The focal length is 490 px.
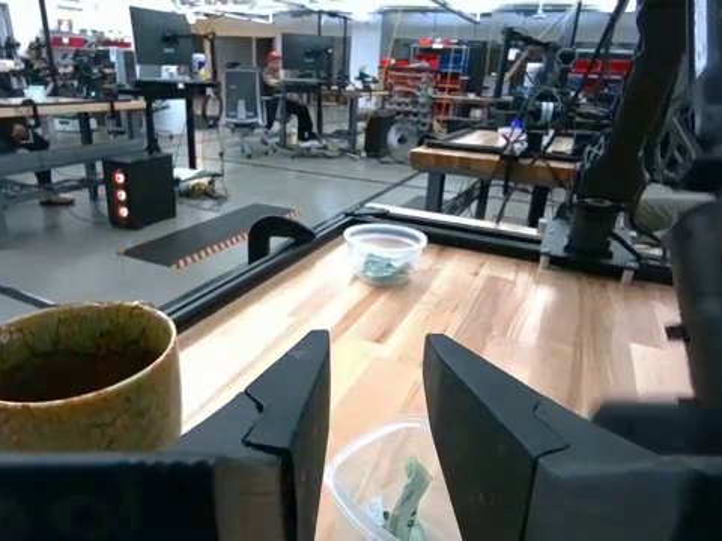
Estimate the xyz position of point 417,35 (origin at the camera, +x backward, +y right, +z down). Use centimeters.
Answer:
(-498.4, 56.9, -239.6)

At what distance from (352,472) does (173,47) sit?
402.9 cm

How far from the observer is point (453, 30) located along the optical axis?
486.4cm

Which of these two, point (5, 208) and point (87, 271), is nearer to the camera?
point (87, 271)

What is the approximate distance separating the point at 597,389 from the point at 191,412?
13.24 inches

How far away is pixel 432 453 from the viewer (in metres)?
0.340

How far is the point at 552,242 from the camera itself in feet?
2.334

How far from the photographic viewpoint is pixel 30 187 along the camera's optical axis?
145.52 inches

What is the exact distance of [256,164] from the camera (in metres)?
5.014

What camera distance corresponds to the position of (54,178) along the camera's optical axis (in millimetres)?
4048

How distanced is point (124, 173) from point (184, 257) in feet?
2.827

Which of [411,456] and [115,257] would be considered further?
[115,257]

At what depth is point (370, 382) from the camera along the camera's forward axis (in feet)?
1.361

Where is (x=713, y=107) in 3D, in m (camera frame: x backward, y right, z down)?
(-0.287, 0.202, -0.094)

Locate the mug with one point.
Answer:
(69, 394)

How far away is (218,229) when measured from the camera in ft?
11.364

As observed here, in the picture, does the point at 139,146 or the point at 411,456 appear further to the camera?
the point at 139,146

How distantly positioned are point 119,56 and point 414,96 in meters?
2.699
